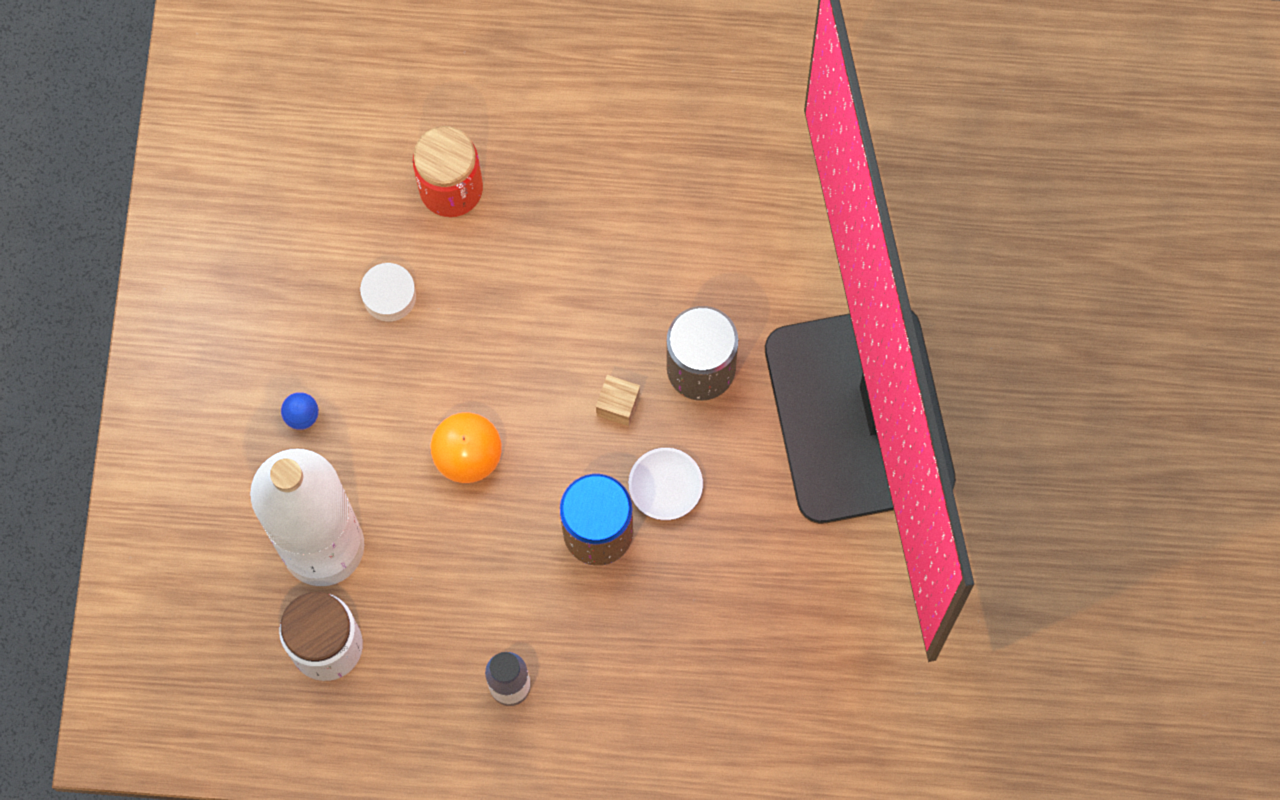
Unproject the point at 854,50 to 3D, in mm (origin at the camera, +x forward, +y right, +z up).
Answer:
(3193, 236, 385)

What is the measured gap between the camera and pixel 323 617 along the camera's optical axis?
2.914 metres

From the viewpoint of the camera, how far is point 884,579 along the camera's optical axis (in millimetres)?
3033

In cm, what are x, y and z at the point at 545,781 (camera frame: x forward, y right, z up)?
(297.8, -9.7, -39.2)

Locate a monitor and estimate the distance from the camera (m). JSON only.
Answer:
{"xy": [893, 380], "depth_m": 2.723}

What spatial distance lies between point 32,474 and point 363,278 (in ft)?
3.501

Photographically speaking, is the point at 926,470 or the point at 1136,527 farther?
the point at 1136,527

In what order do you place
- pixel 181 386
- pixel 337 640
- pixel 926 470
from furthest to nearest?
1. pixel 181 386
2. pixel 337 640
3. pixel 926 470

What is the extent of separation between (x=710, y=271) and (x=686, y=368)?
179mm

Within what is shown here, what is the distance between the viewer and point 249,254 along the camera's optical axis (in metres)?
3.134

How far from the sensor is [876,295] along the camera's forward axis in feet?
8.954

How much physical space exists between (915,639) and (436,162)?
70.8 centimetres

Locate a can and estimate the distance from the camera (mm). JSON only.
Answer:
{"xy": [701, 353], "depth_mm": 2986}

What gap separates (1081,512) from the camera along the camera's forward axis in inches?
120.10

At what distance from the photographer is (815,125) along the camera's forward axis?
9.668ft

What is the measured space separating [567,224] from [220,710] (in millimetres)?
639

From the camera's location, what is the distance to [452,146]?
3050 millimetres

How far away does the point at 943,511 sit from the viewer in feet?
8.394
